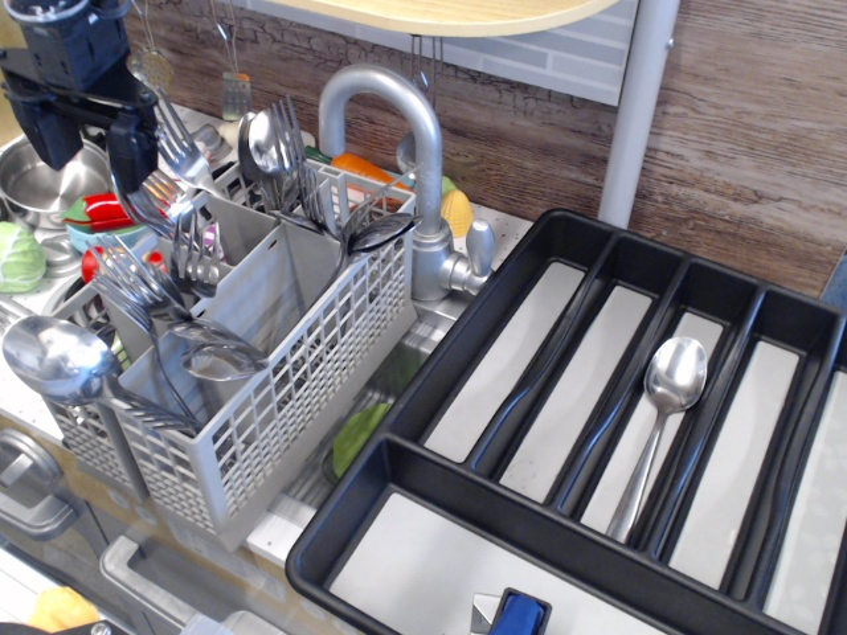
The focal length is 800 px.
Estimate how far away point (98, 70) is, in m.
0.43
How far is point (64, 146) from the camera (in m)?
0.48
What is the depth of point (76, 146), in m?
0.49
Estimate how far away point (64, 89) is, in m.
0.43
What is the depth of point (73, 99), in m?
0.45
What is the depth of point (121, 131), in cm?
43.1
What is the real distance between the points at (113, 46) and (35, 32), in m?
0.04
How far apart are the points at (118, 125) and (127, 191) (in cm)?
4.7
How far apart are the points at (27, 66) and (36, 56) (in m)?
0.02
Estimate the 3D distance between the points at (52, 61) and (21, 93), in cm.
4.3
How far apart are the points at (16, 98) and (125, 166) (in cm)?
6.9
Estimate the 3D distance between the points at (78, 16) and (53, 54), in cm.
2.8
